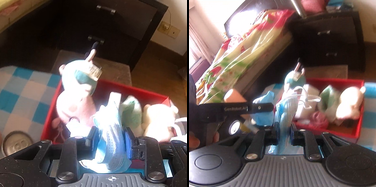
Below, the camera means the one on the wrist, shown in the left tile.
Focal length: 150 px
Prompt: Depth of the pink plush pig at column 75, row 106 from the viewer? A rough figure will do.
Response: 271 millimetres

Prompt: Is the camera closer to the white plush bear at column 159, row 118 than to the red box at column 132, row 90?
Response: Yes

Prompt: distance from camera to the blue-checked tablecloth at column 19, row 92? A rough figure will do.
Response: 355 millimetres

Prompt: what is distance of the crumpled blue face mask at column 112, row 150 to the camera
A rough figure will do.
Response: 127 millimetres

Prompt: Hey, which is nearer the camera, the spot at pixel column 112, row 47 or the dark nightstand at column 112, row 17?
Response: The dark nightstand at column 112, row 17

Prompt: Is the spot at pixel column 69, row 23 located more distant from the camera compared to the spot at pixel column 12, row 151?
Response: Yes

Prompt: Under 400 millimetres from the camera, the spot at pixel column 122, row 58?
Response: No

